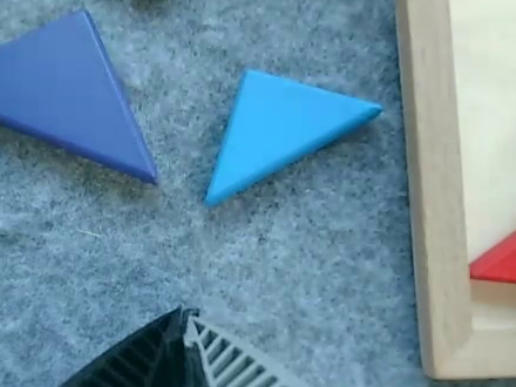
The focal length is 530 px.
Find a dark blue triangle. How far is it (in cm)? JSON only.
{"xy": [47, 83], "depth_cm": 13.0}
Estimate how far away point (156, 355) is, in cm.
11.1
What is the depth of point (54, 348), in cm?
13.5
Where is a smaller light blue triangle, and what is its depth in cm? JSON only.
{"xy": [284, 119], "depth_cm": 12.6}
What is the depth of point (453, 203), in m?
0.12
